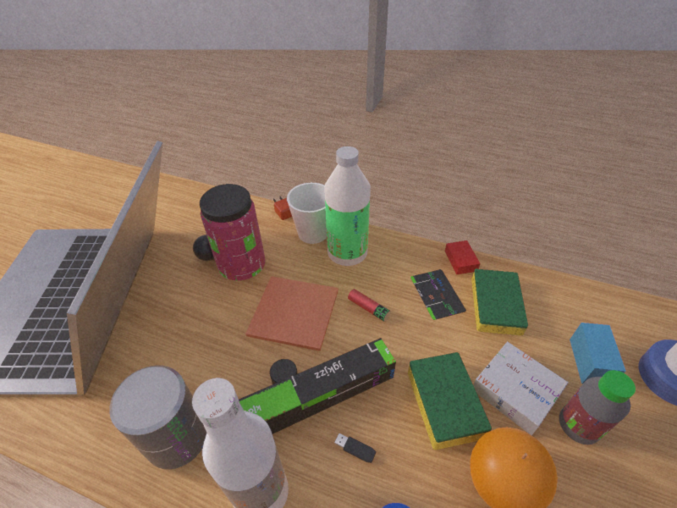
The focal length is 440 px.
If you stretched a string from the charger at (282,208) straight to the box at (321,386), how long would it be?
I'd say 354 mm.
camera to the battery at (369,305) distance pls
The depth is 628 mm.
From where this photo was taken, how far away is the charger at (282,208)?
Depth: 767 mm.
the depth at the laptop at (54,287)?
It's 667 mm away.
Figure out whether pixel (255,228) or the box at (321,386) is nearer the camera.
The box at (321,386) is in front.
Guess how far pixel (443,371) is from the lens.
Depth: 541 mm.
